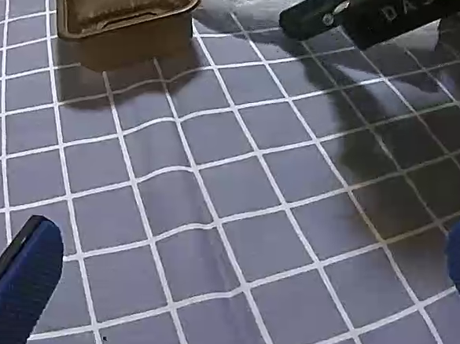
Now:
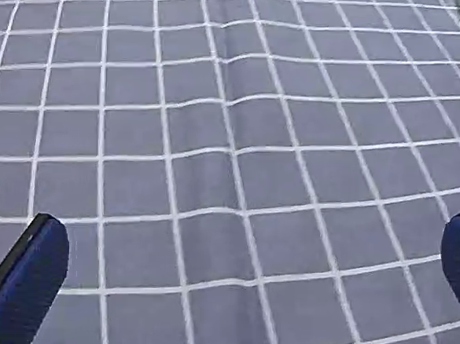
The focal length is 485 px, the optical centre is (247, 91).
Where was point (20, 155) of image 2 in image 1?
out of view
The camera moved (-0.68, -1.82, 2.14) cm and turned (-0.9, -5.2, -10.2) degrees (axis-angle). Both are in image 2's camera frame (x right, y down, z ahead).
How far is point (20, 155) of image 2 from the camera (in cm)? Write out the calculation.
Match in image 1: out of view, so can't triangulate
Depth by eye ≈ 17.2 cm
